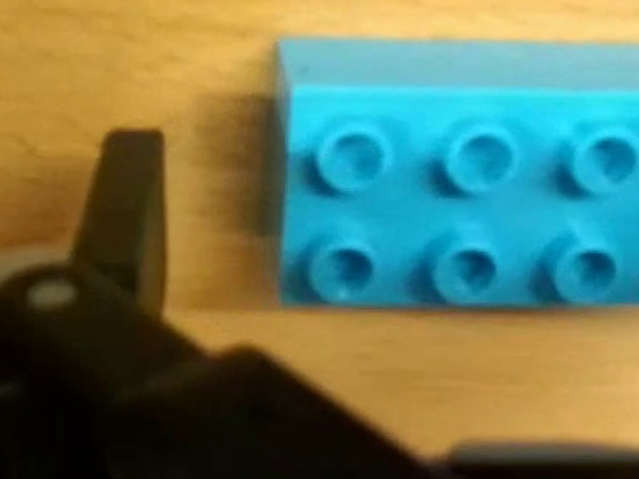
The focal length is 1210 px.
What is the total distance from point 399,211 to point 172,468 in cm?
7.9

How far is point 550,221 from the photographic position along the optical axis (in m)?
0.168

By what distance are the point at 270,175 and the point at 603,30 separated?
0.054 meters

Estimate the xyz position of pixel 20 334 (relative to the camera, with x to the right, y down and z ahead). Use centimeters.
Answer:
(-2.7, 0.9, 10.9)

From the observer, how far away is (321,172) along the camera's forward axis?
0.158 metres

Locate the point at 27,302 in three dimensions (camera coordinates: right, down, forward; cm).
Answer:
(-2.7, 0.6, 11.3)

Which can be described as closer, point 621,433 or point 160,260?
point 160,260

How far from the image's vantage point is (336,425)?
0.299ft

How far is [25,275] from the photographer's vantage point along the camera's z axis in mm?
116

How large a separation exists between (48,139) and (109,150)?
3.0cm

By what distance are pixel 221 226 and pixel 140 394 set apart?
9.1cm

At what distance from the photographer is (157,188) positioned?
0.468ft

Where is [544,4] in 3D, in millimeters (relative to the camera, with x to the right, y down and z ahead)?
(33, -34, 175)

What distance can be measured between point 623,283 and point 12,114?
90 millimetres

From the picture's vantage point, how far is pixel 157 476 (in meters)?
0.094

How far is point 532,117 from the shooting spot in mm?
161

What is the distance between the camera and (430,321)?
195 millimetres

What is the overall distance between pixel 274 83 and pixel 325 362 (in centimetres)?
4.8

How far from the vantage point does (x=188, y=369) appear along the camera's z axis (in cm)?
9.8
